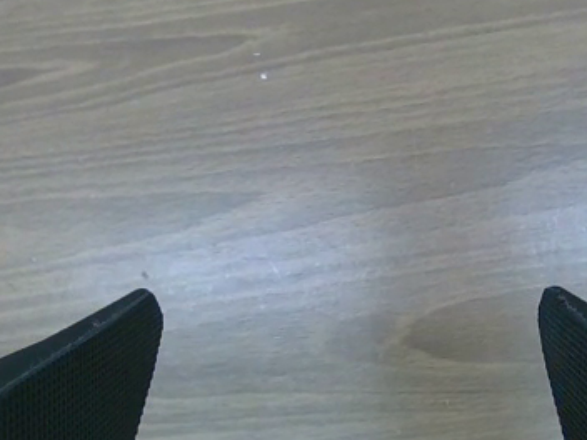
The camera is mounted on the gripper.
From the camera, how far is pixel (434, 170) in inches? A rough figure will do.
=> 11 inches
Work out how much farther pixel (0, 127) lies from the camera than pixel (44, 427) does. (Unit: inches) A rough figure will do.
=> 9 inches
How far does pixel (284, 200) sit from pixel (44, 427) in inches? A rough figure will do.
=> 7 inches
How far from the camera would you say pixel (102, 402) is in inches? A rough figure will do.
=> 5 inches
